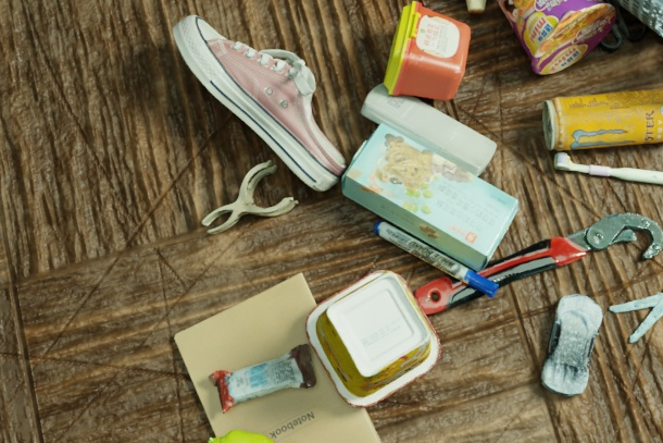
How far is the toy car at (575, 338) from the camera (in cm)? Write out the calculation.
Edge pixels: (583, 295), (560, 394)
Physical span ≈ 10.4 cm
Apparent span = √((583 − 560)² + (394 − 295)²) = 102 px
Focal length ≈ 1000 px
Depth = focal length × physical span / apparent span = 1000 × 10.4 / 102 = 102.0 cm
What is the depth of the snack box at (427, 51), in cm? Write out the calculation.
Edge pixels: (417, 1), (393, 95)
Physical span ≈ 10.5 cm
Apparent span = √((417 − 393)² + (95 − 1)²) = 97 px
Depth = focal length × physical span / apparent span = 1000 × 10.5 / 97 = 108.2 cm
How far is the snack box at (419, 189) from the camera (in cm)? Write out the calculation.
Edge pixels: (354, 154), (502, 238)
Physical span ≈ 17.9 cm
Apparent span = √((502 − 354)² + (238 − 154)²) = 170 px
Depth = focal length × physical span / apparent span = 1000 × 17.9 / 170 = 105.3 cm
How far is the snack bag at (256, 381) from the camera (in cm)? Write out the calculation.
Edge pixels: (219, 393), (312, 364)
Physical span ≈ 9.9 cm
Apparent span = √((312 − 219)² + (393 − 364)²) = 97 px
Depth = focal length × physical span / apparent span = 1000 × 9.9 / 97 = 102.1 cm
